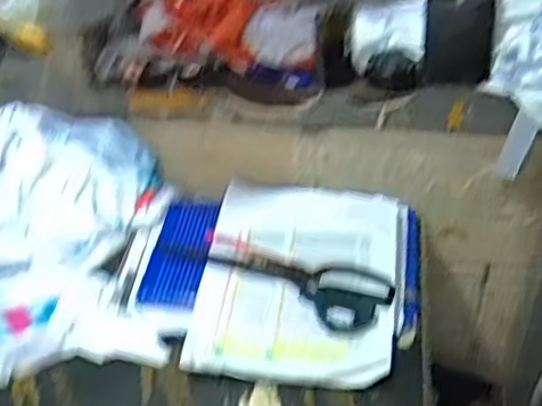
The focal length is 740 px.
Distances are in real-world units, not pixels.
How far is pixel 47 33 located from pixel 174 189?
0.783 feet

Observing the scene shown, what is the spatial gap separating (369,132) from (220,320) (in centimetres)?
29.1

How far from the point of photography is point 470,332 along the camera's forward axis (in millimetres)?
1069

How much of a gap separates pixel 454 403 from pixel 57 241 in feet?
2.163

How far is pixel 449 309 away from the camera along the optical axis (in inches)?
41.49

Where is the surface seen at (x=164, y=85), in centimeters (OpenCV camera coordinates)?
(-12.9, -14.0, 91.9)

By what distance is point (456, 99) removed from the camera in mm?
867

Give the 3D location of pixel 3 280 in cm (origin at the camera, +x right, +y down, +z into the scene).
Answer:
(-29.9, 8.8, 83.0)

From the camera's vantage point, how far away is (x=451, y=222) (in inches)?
38.12

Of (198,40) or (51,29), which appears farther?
(198,40)

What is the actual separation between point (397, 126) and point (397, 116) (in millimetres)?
13

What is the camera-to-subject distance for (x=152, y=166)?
94.7 cm

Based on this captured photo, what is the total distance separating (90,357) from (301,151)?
0.353 m

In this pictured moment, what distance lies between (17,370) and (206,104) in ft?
1.209

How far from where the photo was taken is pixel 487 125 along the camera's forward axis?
2.850ft

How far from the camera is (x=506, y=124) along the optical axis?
2.831ft

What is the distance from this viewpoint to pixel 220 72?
92.8 centimetres

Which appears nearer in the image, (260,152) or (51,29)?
(51,29)

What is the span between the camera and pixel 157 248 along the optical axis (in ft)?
2.853

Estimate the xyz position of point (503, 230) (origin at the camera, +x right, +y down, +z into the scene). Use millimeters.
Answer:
(305, 37, 967)
